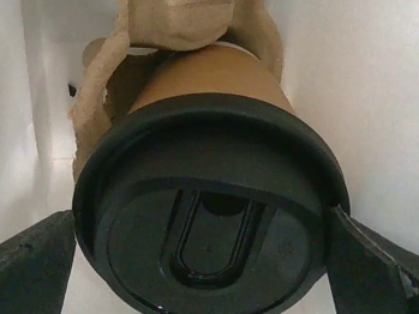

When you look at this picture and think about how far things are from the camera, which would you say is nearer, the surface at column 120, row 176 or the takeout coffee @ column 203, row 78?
Depth-wise, of the surface at column 120, row 176 and the takeout coffee @ column 203, row 78, the nearer is the surface at column 120, row 176.
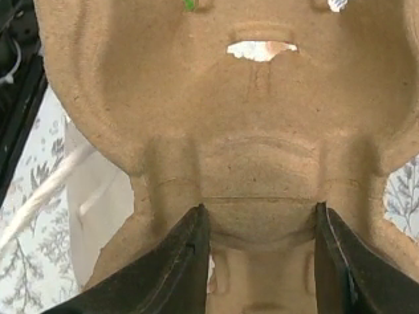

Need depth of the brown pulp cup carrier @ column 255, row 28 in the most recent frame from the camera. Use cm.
The distance between the lens and the brown pulp cup carrier @ column 255, row 28 in the most recent frame is 16.1 centimeters.
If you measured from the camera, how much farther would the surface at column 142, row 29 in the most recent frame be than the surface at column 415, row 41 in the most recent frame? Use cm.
The front-to-back separation from the surface at column 415, row 41 in the most recent frame back to the surface at column 142, row 29 in the most recent frame is 2.7 centimeters.
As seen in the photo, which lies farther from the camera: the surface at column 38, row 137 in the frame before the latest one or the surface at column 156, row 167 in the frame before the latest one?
Of the surface at column 38, row 137 in the frame before the latest one and the surface at column 156, row 167 in the frame before the latest one, the more remote from the camera is the surface at column 38, row 137 in the frame before the latest one.
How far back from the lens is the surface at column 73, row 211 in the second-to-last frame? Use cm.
Seen from the camera, the surface at column 73, row 211 in the second-to-last frame lies at a depth of 14.5 centimeters.
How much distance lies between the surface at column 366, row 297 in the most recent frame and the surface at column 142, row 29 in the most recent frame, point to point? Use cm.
Between the surface at column 366, row 297 in the most recent frame and the surface at column 142, row 29 in the most recent frame, the distance is 9.8 centimeters.
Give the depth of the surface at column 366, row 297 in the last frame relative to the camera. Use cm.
The distance from the camera to the surface at column 366, row 297 in the last frame is 8.1 centimeters.
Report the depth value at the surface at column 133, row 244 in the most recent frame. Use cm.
The distance between the camera and the surface at column 133, row 244 in the most recent frame comes out to 15.0 centimeters.
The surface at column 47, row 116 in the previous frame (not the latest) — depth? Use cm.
Along the camera's viewing axis, the surface at column 47, row 116 in the previous frame (not the latest) is 24.6 centimeters out.
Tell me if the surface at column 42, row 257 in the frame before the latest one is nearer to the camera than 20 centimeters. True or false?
True
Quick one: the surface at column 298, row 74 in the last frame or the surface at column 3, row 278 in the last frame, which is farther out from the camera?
Of the surface at column 3, row 278 in the last frame and the surface at column 298, row 74 in the last frame, the one sitting further away is the surface at column 3, row 278 in the last frame.
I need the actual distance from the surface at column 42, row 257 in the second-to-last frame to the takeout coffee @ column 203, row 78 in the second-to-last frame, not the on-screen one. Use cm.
In the real scene, the surface at column 42, row 257 in the second-to-last frame and the takeout coffee @ column 203, row 78 in the second-to-last frame are separated by 7.3 centimeters, point to point.
